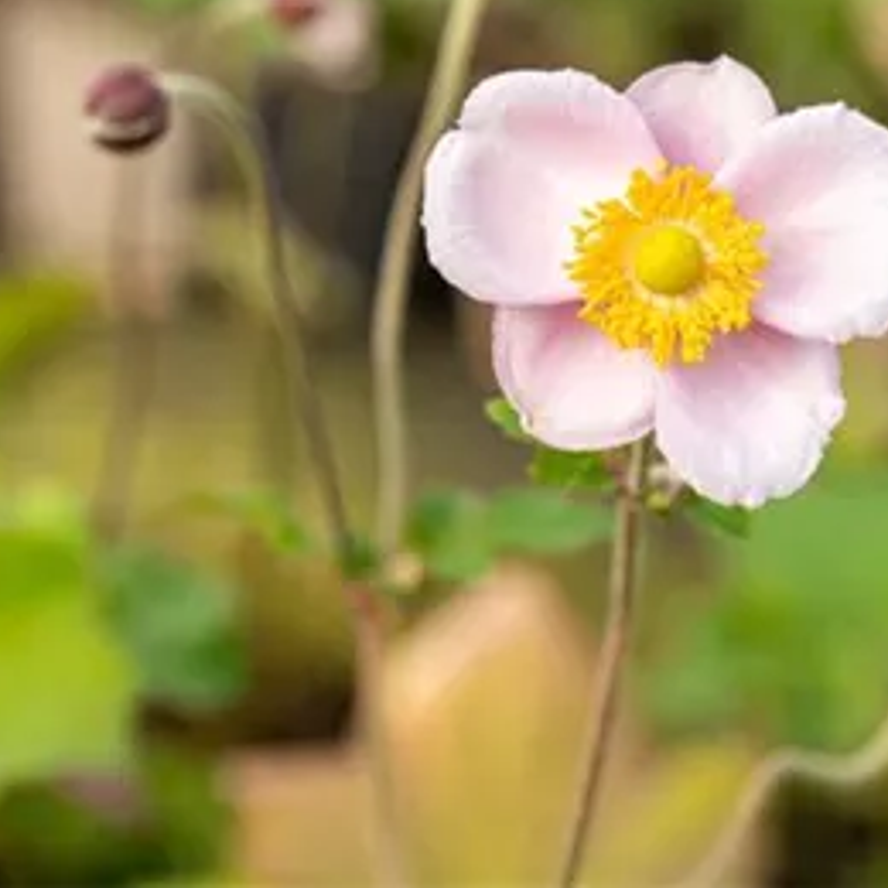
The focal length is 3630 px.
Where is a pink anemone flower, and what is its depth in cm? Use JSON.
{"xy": [677, 261], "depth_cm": 39.7}
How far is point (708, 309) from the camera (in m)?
0.40
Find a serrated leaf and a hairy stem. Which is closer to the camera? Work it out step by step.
Serrated leaf: at (175, 630), depth ≈ 57.9 cm
Hairy stem: at (408, 251), depth ≈ 49.4 cm
Compare the depths: 49.4 < 57.9
Answer: hairy stem
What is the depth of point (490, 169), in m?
0.40
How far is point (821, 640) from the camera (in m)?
0.68
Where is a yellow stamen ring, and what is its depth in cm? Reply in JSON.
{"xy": [667, 264], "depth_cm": 39.5}
